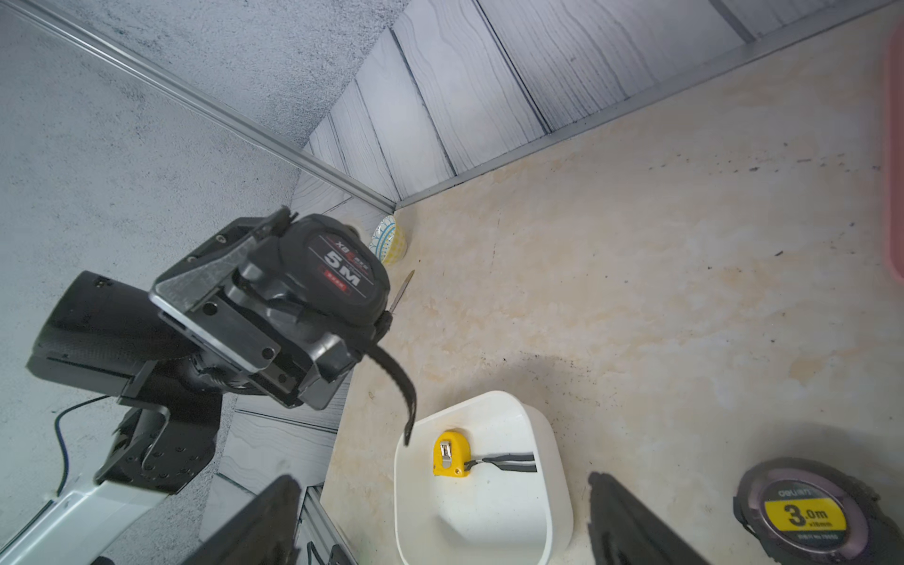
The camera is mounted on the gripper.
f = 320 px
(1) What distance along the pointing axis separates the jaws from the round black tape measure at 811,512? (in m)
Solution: The approach-axis offset between the TCP and the round black tape measure at 811,512 is 0.056 m.
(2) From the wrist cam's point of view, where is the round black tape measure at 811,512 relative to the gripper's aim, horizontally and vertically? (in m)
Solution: The horizontal and vertical correction to target the round black tape measure at 811,512 is 0.219 m right and 0.102 m down.
